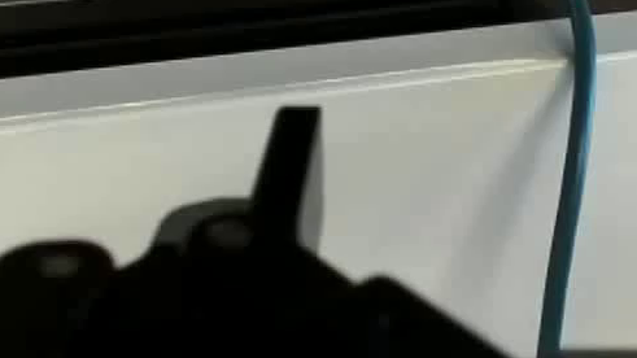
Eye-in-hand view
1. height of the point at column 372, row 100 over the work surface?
0.0 centimetres
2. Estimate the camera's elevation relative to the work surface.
31.4 centimetres
